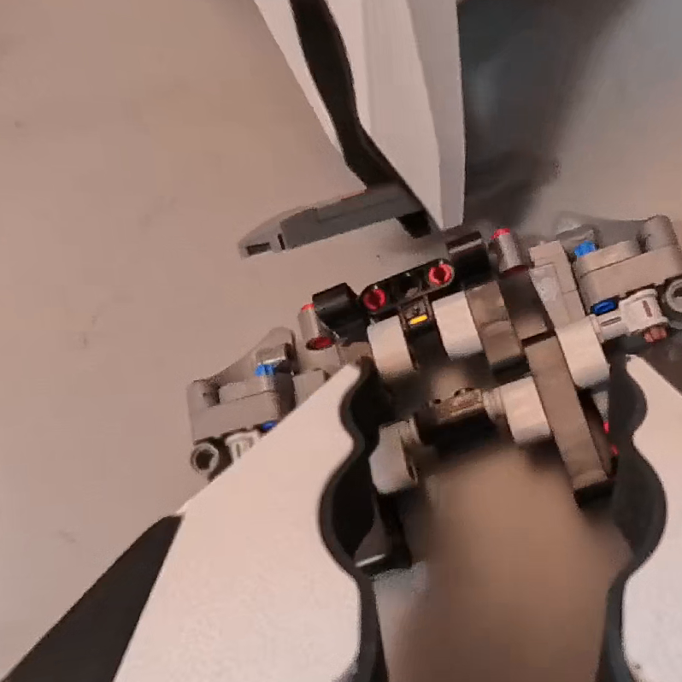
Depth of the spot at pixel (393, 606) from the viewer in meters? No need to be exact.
0.15 m
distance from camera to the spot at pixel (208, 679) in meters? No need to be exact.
0.07 m
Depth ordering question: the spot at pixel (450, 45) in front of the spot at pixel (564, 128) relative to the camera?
yes
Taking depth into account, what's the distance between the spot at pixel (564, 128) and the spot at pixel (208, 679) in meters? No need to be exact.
0.16 m
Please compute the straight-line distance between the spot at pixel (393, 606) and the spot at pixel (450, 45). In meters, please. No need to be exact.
0.12 m
